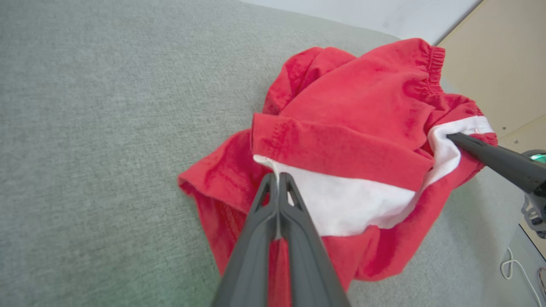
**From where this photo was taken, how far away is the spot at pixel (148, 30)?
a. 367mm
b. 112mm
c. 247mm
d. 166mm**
d

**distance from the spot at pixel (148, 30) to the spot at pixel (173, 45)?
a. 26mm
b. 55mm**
a

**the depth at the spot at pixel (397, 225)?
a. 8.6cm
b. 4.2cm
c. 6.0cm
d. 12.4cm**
d

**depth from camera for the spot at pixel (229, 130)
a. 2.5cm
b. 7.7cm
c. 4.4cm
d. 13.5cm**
d

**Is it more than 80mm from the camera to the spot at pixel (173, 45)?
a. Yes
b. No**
a

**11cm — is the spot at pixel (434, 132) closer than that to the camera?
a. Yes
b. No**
b

